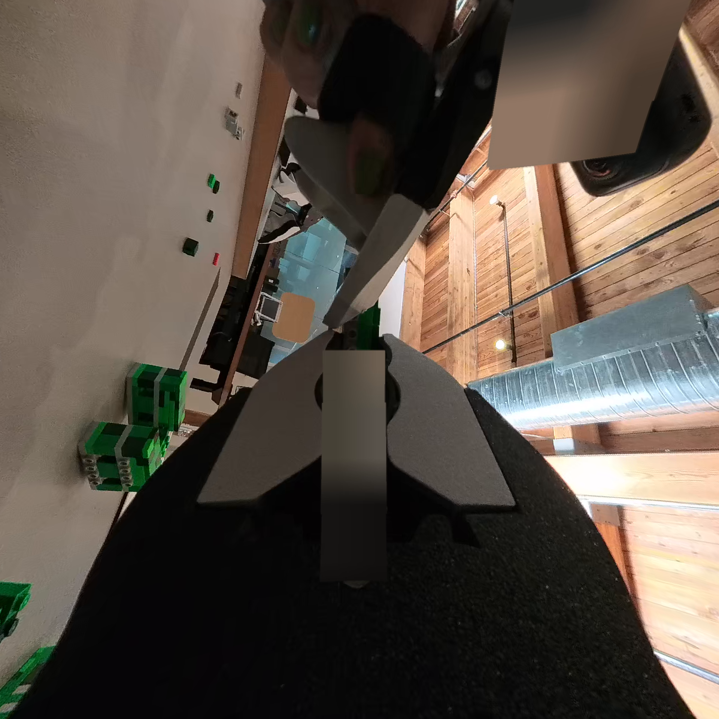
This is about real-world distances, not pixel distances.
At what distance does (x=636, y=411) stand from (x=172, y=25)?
2.183m

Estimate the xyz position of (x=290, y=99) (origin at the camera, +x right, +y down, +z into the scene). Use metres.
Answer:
(-0.079, -0.299, 0.347)

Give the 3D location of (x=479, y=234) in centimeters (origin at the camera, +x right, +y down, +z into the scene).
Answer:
(179.4, -187.8, 452.4)

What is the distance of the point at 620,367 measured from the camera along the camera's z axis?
162.8 cm

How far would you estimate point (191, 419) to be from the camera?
7.284 feet

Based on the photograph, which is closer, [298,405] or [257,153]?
[298,405]

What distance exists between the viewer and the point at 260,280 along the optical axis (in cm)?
186.9

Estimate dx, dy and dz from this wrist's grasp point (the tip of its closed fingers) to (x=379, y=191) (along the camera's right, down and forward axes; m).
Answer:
(0.007, -0.049, -0.038)

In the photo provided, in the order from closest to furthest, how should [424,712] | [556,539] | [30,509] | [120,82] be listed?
1. [424,712]
2. [556,539]
3. [120,82]
4. [30,509]

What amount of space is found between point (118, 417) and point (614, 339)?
217.8 cm

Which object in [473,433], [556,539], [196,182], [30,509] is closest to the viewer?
[556,539]

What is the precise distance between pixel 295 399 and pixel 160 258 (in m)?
0.166

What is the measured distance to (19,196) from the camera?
7.8 centimetres

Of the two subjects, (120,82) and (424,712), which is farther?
(120,82)

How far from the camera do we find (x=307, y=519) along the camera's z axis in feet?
0.236

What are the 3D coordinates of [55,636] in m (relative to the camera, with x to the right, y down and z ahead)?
(-0.233, 0.212, 0.231)

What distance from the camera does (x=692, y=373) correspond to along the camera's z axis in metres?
1.367

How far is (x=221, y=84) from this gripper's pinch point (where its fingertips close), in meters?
0.204

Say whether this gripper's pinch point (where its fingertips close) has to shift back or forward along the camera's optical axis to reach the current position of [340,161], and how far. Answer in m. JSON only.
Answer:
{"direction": "back", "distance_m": 0.038}

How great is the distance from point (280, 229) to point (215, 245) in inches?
12.14

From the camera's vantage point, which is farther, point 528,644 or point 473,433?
point 473,433

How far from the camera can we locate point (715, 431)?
5.948 feet

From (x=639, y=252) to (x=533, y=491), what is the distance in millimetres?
3440

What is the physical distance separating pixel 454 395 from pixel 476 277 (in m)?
4.685

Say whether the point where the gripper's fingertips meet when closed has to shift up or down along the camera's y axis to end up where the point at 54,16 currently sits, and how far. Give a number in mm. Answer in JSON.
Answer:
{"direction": "up", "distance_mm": 72}

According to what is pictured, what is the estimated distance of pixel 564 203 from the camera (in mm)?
3273

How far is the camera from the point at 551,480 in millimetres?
68
